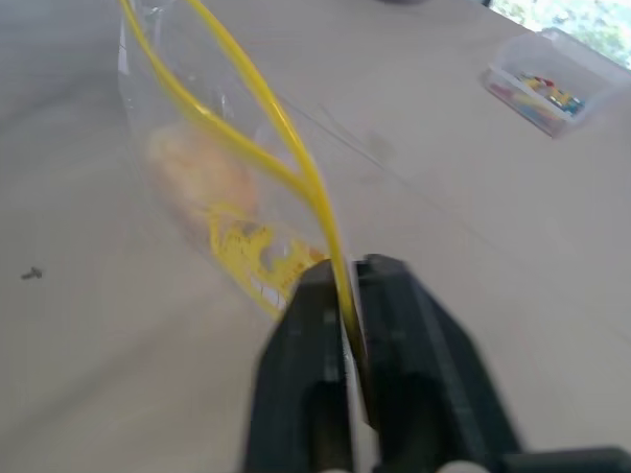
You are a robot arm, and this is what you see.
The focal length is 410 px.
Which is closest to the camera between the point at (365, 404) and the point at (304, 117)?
The point at (365, 404).
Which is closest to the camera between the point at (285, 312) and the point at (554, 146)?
The point at (285, 312).
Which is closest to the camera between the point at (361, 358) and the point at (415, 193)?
The point at (361, 358).
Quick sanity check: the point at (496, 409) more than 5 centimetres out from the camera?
Yep.
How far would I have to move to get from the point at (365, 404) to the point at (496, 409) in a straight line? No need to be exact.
2 centimetres.
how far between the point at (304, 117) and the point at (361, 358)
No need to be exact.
24 centimetres.
